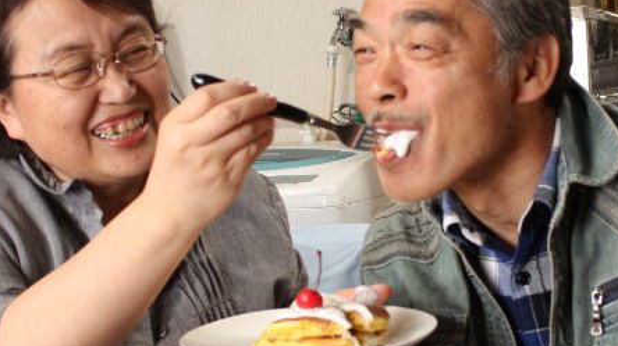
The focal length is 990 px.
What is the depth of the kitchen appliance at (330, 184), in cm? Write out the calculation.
Opposite edges: (255, 169), (376, 170)
Physical size ≈ 33.6 cm
Apparent size = √((376 − 255)² + (170 − 169)²) = 121 px
Depth = focal length × physical size ÷ apparent size = 990 × 33.6 ÷ 121 = 274.9 cm
